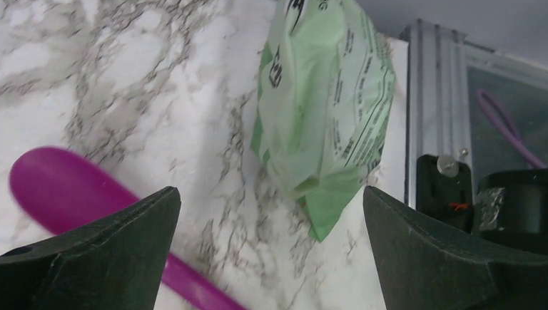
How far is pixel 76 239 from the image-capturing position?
0.09 meters

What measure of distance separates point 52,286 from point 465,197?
15.88 inches

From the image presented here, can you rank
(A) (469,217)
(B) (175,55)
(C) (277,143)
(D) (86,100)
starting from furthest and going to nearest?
(B) (175,55), (D) (86,100), (A) (469,217), (C) (277,143)

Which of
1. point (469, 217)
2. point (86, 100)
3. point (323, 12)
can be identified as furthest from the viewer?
point (86, 100)

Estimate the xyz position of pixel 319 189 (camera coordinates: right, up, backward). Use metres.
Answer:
(0.042, -0.032, -0.284)

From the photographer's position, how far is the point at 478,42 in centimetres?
46.3

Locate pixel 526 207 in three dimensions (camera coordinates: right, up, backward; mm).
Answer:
(184, -39, -217)

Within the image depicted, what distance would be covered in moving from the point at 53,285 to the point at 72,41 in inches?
13.66

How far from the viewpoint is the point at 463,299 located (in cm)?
6.6

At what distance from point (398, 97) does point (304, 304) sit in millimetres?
277

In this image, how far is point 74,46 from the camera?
1.092ft

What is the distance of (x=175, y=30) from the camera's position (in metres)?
0.36

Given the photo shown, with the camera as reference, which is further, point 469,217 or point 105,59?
point 105,59

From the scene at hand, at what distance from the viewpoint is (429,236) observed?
0.275ft

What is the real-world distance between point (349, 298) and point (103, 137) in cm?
29.2

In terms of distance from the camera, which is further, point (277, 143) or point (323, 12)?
point (323, 12)

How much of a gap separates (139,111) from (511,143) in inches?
18.55

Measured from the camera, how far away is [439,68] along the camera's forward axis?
16.88 inches

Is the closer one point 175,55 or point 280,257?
point 280,257

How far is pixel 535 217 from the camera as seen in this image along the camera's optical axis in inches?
8.28

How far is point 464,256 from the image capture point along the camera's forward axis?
0.218 feet

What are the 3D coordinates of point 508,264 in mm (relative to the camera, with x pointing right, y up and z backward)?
(42, -20, -53)

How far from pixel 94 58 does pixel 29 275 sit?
1.084 ft
